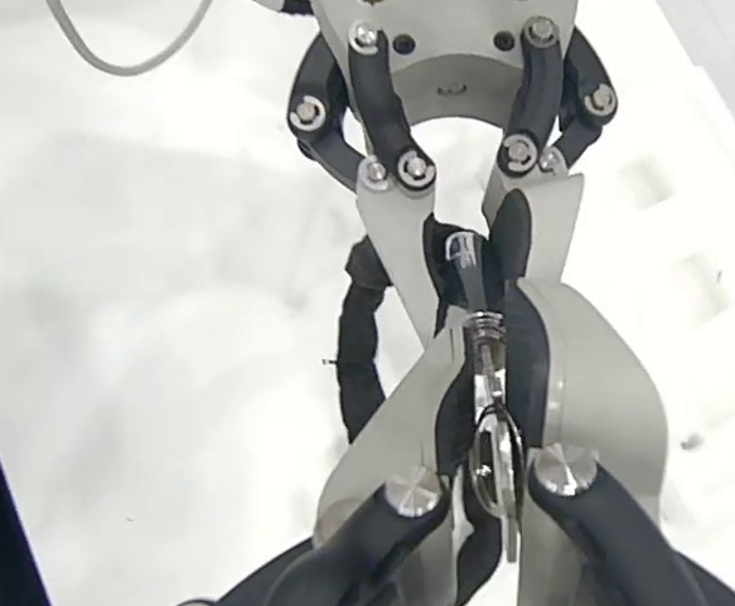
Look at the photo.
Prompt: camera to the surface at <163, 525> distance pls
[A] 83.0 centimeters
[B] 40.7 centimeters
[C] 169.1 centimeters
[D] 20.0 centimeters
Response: B

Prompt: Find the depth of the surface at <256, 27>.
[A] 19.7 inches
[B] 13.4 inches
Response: A

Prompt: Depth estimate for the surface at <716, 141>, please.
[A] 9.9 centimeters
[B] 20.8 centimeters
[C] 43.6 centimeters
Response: C

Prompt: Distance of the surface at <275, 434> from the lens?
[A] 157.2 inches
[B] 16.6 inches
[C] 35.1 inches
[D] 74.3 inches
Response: B

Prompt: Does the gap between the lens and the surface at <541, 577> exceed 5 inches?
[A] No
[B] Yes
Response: A

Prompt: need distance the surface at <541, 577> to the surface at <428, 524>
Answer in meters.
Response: 0.020 meters

